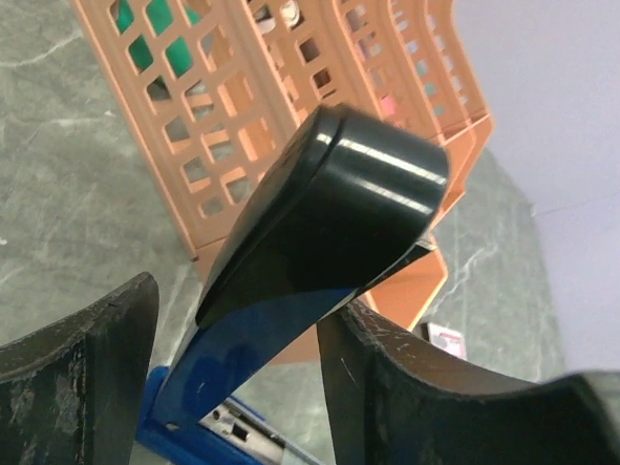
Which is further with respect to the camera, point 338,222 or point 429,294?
point 429,294

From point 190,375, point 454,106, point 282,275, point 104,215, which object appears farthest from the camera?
point 454,106

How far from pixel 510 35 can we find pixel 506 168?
0.286 metres

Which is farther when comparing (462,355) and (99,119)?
(462,355)

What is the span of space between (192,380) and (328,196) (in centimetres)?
8.9

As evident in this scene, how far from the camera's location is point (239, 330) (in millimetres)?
108

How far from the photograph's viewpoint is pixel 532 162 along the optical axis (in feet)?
2.652

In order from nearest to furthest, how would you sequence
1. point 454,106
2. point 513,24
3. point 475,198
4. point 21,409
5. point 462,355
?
point 21,409
point 454,106
point 462,355
point 513,24
point 475,198

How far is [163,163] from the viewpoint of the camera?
8.51 inches

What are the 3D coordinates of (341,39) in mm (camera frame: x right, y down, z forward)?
(16, -100, 237)

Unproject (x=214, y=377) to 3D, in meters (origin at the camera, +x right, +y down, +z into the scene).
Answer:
(-0.028, 0.043, 0.131)

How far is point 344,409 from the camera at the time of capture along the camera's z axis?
110 millimetres

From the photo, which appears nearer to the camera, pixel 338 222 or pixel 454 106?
pixel 338 222

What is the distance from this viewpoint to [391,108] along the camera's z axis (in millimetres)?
327

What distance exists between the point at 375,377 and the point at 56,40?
0.690 ft

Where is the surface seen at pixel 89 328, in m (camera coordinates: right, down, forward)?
(-0.046, 0.020, 0.090)

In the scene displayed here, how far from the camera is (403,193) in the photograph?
0.246ft

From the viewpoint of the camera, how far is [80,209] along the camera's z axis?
0.187 metres

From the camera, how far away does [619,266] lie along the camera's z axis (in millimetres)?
837

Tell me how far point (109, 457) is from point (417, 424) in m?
0.074

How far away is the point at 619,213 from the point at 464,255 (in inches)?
19.45

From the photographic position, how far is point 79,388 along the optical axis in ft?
0.262

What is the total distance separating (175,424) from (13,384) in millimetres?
124
